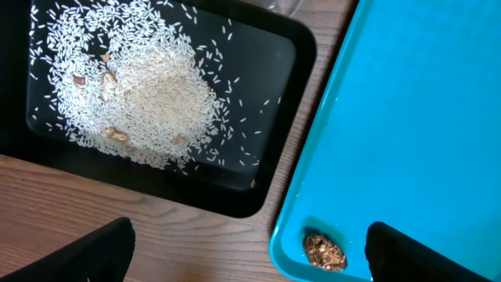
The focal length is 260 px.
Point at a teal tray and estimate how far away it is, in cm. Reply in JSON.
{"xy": [399, 168], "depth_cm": 27.4}
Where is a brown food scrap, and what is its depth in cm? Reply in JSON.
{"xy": [326, 255], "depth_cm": 27.6}
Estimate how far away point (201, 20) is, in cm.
23.1
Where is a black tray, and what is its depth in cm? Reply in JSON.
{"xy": [270, 50], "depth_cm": 23.9}
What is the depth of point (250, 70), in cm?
24.4
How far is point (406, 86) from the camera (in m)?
0.249
